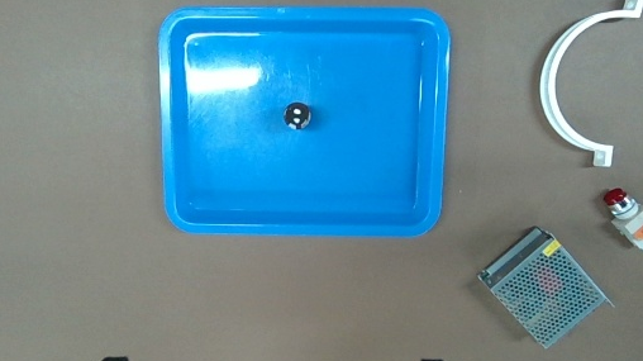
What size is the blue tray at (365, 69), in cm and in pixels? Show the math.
True size ≈ 33.0 cm
Edge pixels: (162, 122), (444, 122)
Size in pixels = 444 - 162 = 282 px
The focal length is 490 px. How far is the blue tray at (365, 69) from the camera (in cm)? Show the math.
Depth = focal length × true size / size in pixels = 490 × 33.0 / 282 = 57.3 cm
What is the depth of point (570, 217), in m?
0.62
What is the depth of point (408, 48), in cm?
58.3
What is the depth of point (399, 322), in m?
0.65
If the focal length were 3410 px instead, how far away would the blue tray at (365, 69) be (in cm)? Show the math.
Depth = focal length × true size / size in pixels = 3410 × 33.0 / 282 = 399.0 cm
